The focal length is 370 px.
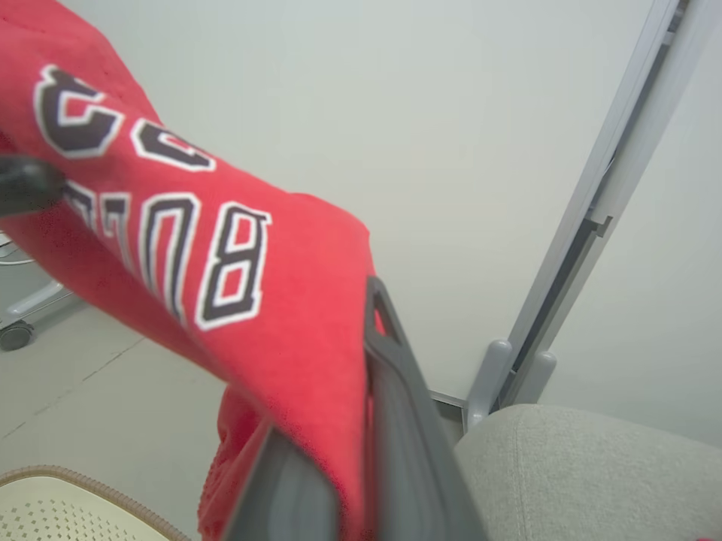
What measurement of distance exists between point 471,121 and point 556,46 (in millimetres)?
141

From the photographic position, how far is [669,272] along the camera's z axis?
565mm

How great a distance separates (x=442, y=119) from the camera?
55.2 centimetres

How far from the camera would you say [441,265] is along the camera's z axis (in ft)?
2.12

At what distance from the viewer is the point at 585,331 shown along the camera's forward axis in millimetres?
638

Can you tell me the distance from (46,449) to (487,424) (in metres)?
0.69

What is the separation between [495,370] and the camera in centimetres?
70.4

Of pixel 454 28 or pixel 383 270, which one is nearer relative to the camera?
pixel 454 28

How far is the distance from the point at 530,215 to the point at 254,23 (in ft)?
1.71

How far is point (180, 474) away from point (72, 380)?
12.37 inches

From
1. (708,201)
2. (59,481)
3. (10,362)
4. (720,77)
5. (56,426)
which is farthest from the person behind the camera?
(10,362)

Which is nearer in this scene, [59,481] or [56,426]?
[59,481]

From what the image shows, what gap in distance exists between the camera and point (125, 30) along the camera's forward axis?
0.60 meters

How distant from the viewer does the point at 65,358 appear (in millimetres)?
747

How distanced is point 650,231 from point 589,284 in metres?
0.12

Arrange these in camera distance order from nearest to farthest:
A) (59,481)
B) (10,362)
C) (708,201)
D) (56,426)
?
(59,481) → (708,201) → (56,426) → (10,362)

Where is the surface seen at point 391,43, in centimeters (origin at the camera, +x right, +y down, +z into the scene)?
(4.4, -32.9, 52.6)

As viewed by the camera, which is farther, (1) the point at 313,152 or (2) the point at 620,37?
(1) the point at 313,152

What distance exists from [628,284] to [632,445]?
329 millimetres

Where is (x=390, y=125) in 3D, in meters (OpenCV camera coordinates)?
(0.045, -0.227, 0.571)

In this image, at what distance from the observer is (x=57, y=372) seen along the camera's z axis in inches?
27.99

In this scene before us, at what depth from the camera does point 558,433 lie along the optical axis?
359mm

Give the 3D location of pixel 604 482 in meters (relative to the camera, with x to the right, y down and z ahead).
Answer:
(0.203, 0.178, 0.301)
